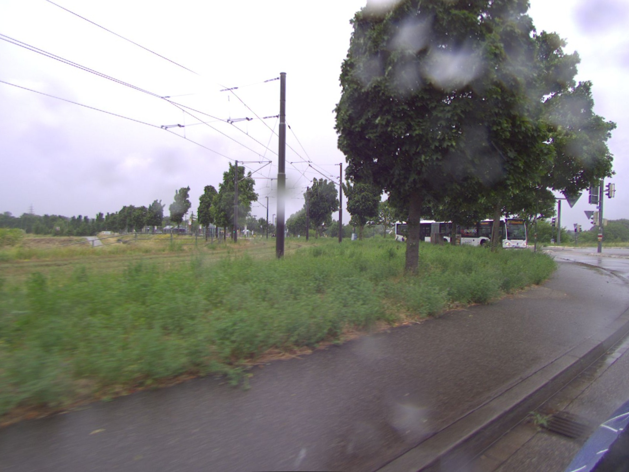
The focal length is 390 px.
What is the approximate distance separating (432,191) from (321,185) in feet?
160

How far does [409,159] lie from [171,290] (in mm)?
5546

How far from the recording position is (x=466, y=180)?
26.7 ft

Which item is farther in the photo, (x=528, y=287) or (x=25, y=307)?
(x=528, y=287)

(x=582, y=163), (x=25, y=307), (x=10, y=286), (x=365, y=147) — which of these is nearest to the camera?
(x=25, y=307)

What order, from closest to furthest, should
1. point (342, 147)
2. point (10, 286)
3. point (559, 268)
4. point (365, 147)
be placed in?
point (10, 286), point (342, 147), point (365, 147), point (559, 268)

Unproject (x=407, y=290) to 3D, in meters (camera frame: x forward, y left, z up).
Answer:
(6.68, -1.57, -0.89)

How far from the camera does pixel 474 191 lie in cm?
924

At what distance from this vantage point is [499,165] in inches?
325

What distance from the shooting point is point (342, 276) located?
795 cm

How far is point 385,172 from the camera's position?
29.0ft

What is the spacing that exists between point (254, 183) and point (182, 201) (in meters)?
33.9

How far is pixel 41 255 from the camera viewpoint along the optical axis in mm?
14658

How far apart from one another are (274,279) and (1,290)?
4.36m

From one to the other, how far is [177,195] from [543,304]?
71097 millimetres

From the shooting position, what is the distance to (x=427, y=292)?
21.9ft

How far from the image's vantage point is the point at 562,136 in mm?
14904

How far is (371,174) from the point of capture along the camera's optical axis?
898 centimetres

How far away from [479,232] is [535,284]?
31951 millimetres

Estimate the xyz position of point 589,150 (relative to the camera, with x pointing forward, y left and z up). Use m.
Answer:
(14.84, -10.17, 3.06)

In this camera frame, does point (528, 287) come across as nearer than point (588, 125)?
Yes

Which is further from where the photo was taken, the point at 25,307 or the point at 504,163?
the point at 504,163

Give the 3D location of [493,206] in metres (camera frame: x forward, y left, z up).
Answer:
(19.04, -8.58, 1.36)
